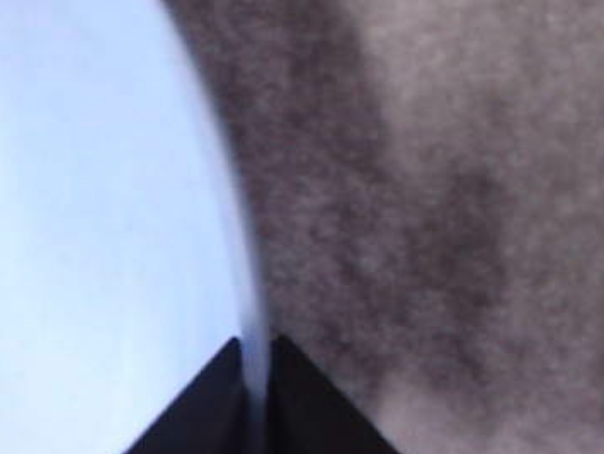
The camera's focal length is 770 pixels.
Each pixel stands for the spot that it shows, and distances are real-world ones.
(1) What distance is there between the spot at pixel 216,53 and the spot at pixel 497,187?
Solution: 53 mm
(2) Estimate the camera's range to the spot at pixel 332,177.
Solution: 127 mm
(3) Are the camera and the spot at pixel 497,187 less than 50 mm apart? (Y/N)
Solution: N
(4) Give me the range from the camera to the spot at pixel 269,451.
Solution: 111 mm
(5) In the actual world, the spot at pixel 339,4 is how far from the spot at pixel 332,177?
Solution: 28 mm
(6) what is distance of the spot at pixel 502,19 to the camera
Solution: 111 mm
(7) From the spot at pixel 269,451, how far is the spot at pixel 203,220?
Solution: 40 mm
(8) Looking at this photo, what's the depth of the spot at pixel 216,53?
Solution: 133 mm
